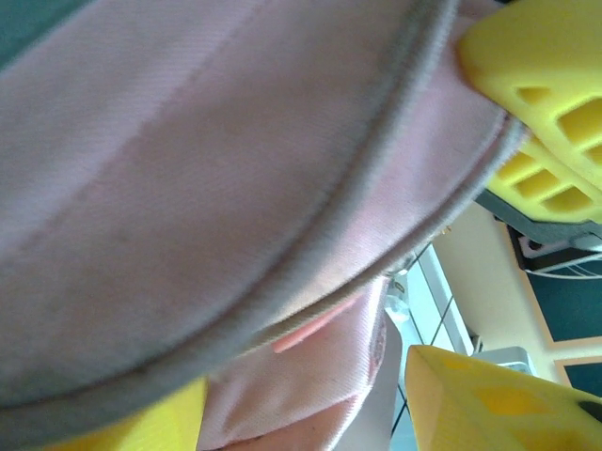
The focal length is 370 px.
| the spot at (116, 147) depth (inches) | 2.6 |
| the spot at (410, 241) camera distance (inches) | 3.1 |
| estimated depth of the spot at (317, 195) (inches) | 2.6 |
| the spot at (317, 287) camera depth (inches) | 2.8 |
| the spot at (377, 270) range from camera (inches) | 3.1 |
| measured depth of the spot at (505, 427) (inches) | 2.3 |
